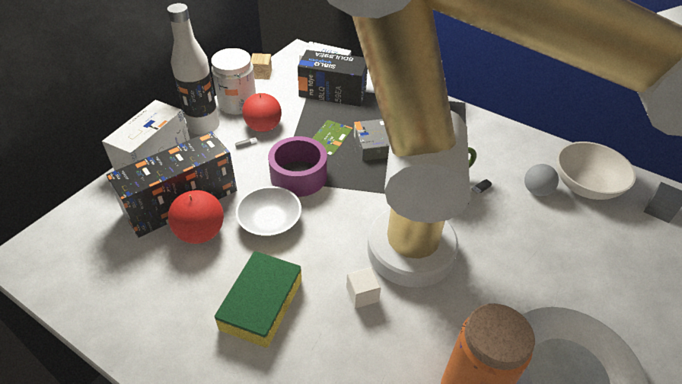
1. What is the distance between the camera and the ball at (x=541, y=180)? Reply in plain English.
806 mm or so.
2. depth of the jar at (x=233, y=79)
Reply in plain English.
Approximately 910 mm.
3. depth from camera for the card at (x=332, y=136)
Reply in plain English.
The camera is 934 mm from the card at (x=332, y=136).
